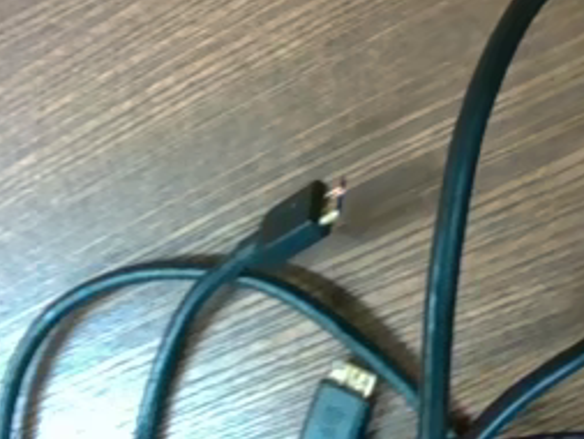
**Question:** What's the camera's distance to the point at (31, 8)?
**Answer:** 0.256 m

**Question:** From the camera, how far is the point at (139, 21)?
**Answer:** 0.240 m

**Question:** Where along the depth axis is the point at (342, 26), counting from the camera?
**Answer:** 0.214 m

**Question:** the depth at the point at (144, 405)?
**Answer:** 0.220 m

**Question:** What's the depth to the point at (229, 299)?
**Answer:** 0.218 m

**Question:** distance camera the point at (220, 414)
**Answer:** 0.215 m

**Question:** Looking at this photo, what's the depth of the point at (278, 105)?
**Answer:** 0.219 m

